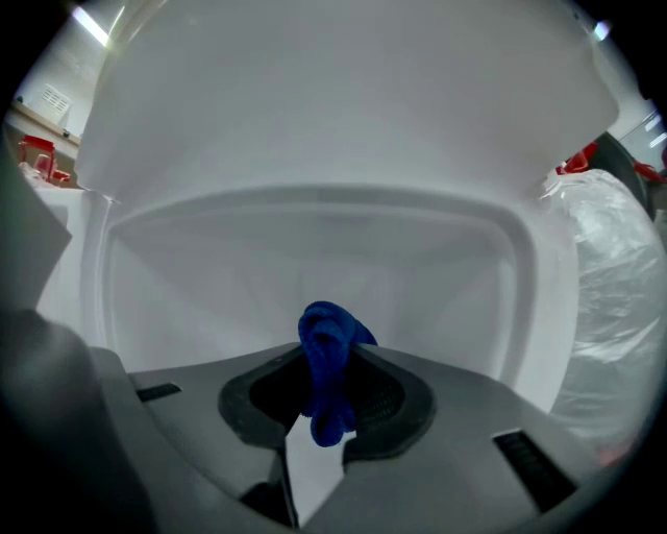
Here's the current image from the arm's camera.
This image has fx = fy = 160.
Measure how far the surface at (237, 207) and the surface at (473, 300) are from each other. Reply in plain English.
Just about 358 mm.

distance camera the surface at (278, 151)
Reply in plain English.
203 mm.

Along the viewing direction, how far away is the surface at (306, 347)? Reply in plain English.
That's 90 mm.

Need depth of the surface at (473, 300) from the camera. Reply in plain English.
I'd say 159 mm.

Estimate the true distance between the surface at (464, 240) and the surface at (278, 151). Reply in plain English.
My estimate is 293 mm.

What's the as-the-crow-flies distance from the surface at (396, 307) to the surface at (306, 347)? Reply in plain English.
I'd say 128 mm.

